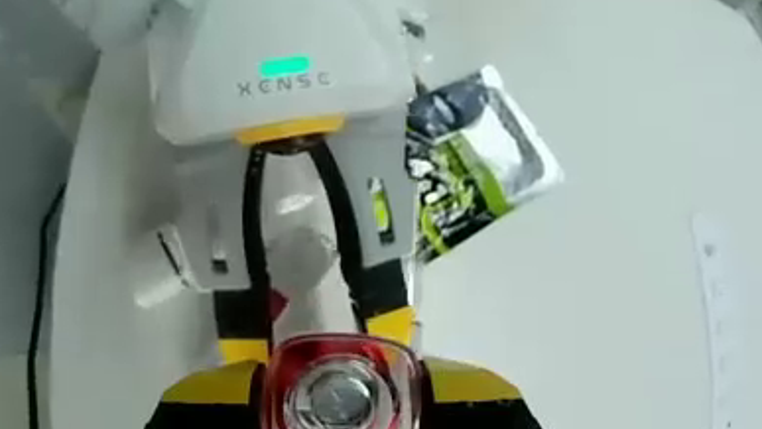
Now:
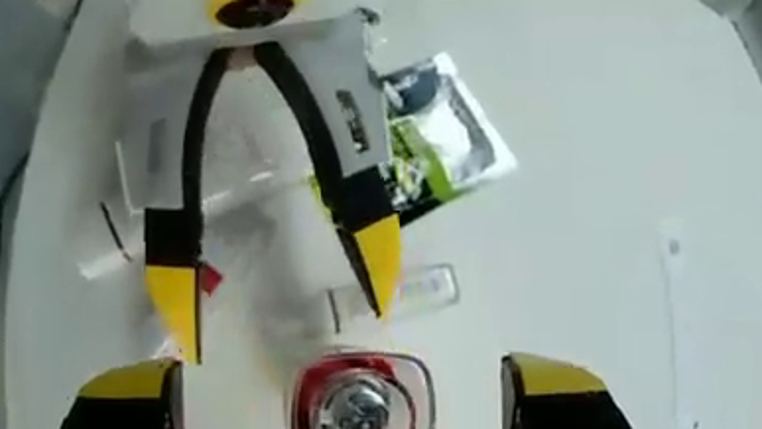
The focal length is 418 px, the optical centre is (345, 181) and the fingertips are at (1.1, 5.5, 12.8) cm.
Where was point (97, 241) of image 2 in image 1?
[151, 271]
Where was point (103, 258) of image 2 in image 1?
[159, 288]
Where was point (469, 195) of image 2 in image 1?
[521, 208]
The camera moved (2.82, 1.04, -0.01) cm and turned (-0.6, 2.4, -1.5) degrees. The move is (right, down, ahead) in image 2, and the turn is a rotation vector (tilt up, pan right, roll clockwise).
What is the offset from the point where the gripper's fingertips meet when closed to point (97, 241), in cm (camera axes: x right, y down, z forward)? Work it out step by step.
Match in image 1: (151, 271)
Lens distortion: too large to triangulate
Depth by eye ≈ 22.7 cm
Right of the camera ≈ -15.6 cm
Down from the camera ≈ 3.8 cm
Offset = (right, down, depth) - fingertips = (-15.6, 3.8, 22.7) - (1.1, 5.5, 12.8) = (-16.7, -1.7, 9.9) cm
Between the fingers? no
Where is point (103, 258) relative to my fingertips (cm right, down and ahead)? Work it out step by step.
Match in image 1: (159, 288)
Lens distortion: too large to triangulate
Depth by eye ≈ 22.5 cm
Right of the camera ≈ -15.1 cm
Down from the camera ≈ 4.8 cm
Offset = (right, down, depth) - fingertips = (-15.1, 4.8, 22.5) - (1.1, 5.5, 12.8) = (-16.2, -0.7, 9.7) cm
Between the fingers? no
